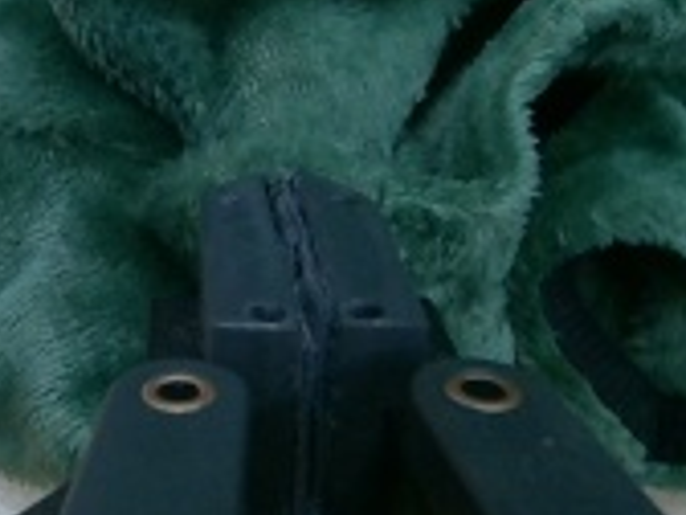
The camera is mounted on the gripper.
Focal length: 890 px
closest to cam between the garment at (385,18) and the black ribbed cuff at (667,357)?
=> The garment
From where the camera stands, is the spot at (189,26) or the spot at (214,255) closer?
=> The spot at (214,255)
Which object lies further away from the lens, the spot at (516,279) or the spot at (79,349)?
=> The spot at (516,279)
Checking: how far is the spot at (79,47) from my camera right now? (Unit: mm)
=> Approximately 115 millimetres
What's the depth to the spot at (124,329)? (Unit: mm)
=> Approximately 101 millimetres
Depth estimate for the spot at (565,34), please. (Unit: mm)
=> Approximately 118 millimetres
